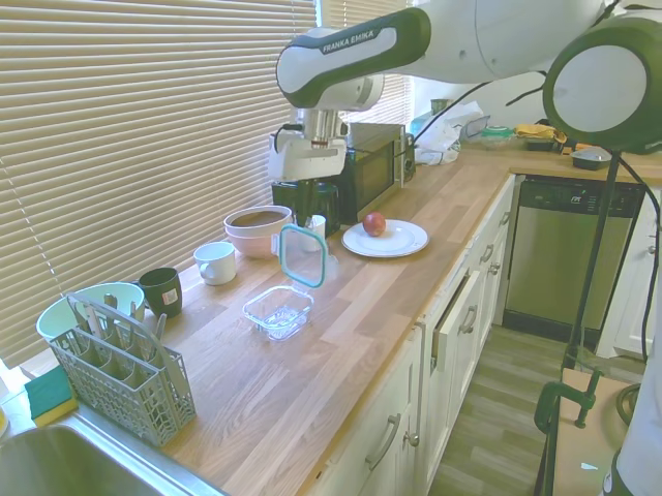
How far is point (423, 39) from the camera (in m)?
0.463
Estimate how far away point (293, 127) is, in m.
0.705
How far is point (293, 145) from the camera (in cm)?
69.7
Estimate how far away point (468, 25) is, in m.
0.444
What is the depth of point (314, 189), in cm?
79.9
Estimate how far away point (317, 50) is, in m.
0.552
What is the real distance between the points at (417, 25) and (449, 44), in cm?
4.2
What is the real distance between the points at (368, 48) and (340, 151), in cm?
32.8
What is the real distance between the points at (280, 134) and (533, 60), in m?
0.391
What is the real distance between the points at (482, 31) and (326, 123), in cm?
33.1
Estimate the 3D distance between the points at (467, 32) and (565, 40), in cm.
9.8
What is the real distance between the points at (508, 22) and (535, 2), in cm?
2.8
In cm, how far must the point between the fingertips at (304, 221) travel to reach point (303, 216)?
1.6
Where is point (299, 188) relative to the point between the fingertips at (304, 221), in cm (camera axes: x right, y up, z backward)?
-0.8, 6.1, 3.6
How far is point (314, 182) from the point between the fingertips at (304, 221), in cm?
8.3
